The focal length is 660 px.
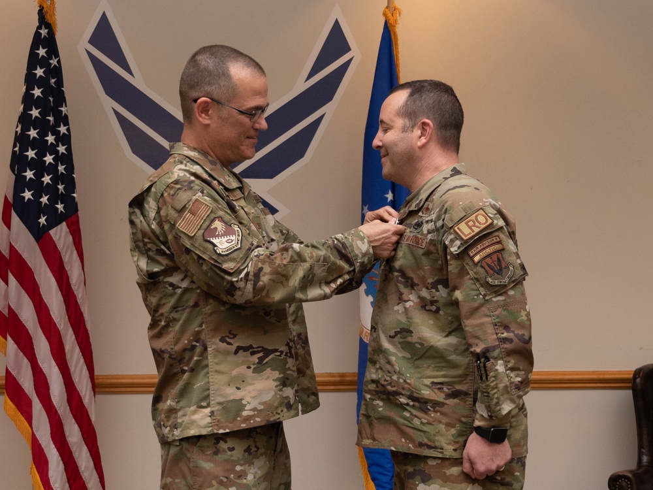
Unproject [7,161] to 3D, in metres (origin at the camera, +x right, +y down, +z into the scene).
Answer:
(-1.52, -0.40, 3.16)

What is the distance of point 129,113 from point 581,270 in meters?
2.28

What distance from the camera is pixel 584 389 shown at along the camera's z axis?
3.20 meters

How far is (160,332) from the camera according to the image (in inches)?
73.0

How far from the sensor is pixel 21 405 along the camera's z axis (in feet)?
9.45

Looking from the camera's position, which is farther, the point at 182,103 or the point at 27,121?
the point at 27,121

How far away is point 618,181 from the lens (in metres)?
3.15

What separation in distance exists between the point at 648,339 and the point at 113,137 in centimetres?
274

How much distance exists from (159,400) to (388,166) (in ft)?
3.08

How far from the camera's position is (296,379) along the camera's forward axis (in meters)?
1.92

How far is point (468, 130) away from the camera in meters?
3.17

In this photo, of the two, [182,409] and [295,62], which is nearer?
[182,409]

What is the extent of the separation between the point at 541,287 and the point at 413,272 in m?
1.65

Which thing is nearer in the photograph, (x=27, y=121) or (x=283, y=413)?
(x=283, y=413)

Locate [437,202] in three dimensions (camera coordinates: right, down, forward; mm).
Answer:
(290, -111, 1726)

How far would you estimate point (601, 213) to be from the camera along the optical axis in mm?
3166

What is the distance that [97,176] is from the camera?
3168mm

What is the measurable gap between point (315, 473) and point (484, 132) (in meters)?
1.83

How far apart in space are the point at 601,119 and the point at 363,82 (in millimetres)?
1140

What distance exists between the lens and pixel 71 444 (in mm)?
2893

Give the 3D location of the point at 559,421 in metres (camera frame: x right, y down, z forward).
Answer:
(1.13, 0.85, 3.21)
